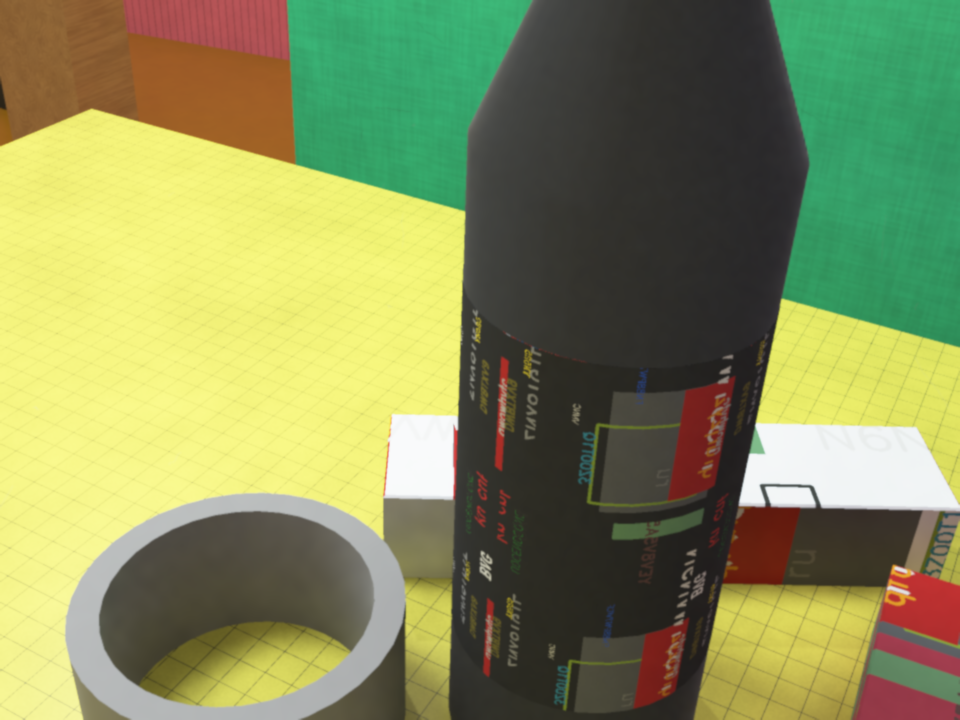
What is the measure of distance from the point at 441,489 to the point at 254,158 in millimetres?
376

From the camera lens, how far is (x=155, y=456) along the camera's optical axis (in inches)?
17.86

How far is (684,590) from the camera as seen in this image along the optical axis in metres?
0.289

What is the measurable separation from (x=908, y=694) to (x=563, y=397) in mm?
153

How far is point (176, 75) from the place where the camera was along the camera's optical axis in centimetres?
347.2

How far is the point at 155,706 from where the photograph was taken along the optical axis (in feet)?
0.959

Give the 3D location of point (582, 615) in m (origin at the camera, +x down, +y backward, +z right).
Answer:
(0.064, -0.287, 0.026)

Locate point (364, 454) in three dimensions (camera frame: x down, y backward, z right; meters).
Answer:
(0.038, -0.460, -0.046)

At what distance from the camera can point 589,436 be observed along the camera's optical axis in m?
0.257

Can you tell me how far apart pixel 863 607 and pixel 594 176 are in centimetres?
23.8

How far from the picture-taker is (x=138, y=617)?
0.349 m

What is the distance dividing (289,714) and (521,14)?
25.20 inches

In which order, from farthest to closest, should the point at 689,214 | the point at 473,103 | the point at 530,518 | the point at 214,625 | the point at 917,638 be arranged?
the point at 473,103
the point at 214,625
the point at 917,638
the point at 530,518
the point at 689,214

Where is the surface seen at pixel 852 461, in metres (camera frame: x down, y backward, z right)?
(0.036, -0.407, 0.132)

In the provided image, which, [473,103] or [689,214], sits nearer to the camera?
[689,214]

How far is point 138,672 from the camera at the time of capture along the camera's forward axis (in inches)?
14.04

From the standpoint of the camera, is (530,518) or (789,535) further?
(789,535)

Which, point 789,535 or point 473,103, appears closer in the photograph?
point 789,535

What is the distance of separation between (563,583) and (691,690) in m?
0.068

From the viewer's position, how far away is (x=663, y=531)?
0.273m

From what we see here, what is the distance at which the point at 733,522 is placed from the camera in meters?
0.297

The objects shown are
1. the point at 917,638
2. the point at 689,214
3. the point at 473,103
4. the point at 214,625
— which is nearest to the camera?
the point at 689,214

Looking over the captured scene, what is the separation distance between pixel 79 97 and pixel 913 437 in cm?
172.8
